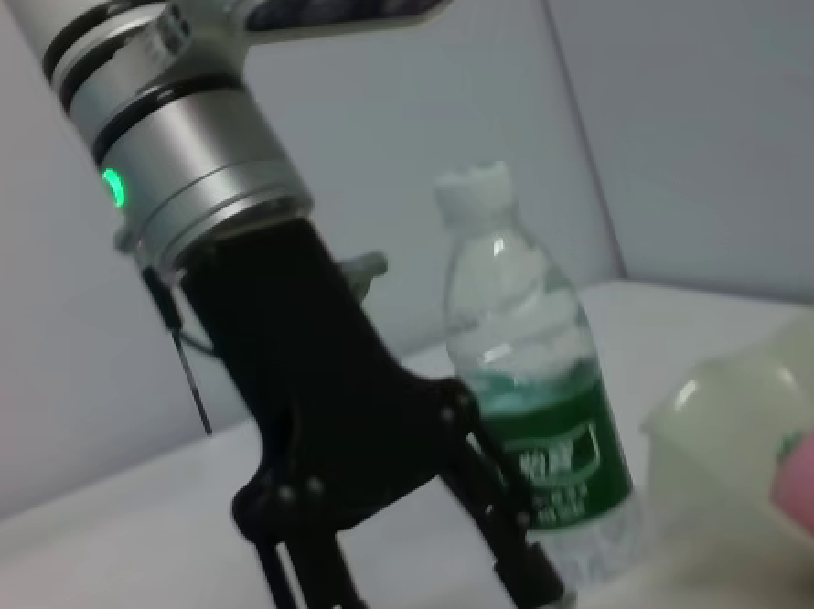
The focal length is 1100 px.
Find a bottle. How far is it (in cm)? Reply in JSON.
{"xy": [535, 395], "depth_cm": 44.1}
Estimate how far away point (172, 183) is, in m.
0.336
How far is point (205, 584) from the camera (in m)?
0.572
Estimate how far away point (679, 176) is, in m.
0.825
